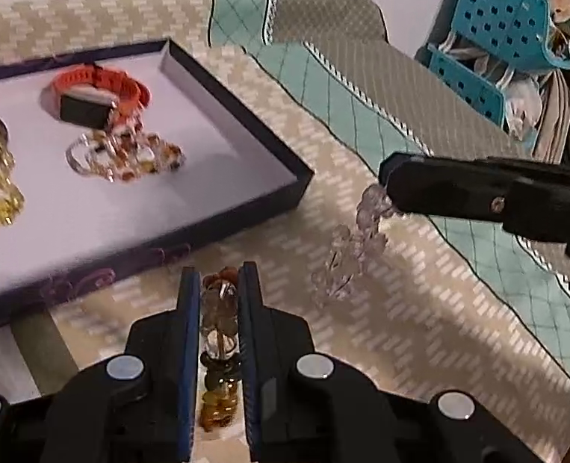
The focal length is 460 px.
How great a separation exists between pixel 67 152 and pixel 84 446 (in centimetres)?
25.7

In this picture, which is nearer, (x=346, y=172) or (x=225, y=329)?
(x=225, y=329)

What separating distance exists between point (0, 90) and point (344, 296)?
281 millimetres

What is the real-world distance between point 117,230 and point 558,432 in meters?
0.32

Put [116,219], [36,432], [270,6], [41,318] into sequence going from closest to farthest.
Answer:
1. [36,432]
2. [41,318]
3. [116,219]
4. [270,6]

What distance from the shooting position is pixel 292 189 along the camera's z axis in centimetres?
29.3

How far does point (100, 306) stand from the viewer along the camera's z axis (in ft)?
0.72

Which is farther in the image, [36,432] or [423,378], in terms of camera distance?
[423,378]

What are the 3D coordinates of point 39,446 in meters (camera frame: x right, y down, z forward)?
(-0.040, 0.039, 0.065)

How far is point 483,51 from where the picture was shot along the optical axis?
2.808ft

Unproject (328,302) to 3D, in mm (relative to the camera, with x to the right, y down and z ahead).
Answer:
(27, 43, 274)

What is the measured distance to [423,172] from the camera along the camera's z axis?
6.00 inches

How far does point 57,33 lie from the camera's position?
34.6cm

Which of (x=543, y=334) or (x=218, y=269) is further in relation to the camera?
(x=543, y=334)

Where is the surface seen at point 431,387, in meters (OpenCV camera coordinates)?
(0.089, 0.095, 0.255)

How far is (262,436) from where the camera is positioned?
0.07 meters

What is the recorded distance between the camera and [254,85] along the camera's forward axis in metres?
0.41

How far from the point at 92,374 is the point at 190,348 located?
20mm

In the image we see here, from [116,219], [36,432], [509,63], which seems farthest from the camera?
[509,63]

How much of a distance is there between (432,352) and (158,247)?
178mm

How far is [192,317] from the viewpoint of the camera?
99 millimetres

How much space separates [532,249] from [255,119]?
0.28 m

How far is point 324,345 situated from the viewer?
25.4 centimetres
